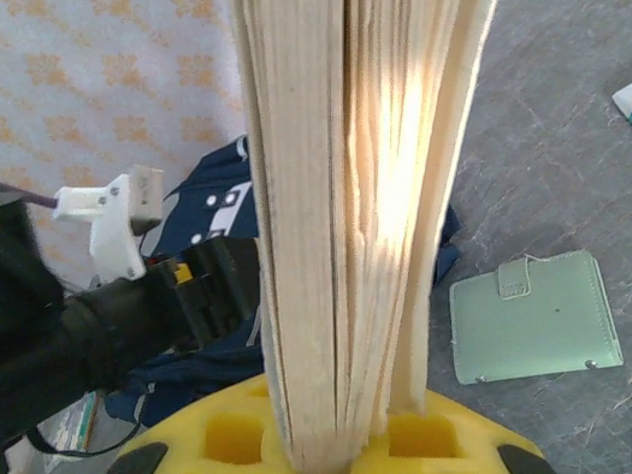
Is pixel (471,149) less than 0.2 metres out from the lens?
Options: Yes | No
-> No
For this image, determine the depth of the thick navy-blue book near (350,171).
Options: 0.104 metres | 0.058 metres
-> 0.058 metres
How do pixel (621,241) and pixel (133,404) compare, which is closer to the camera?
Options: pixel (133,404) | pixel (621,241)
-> pixel (621,241)
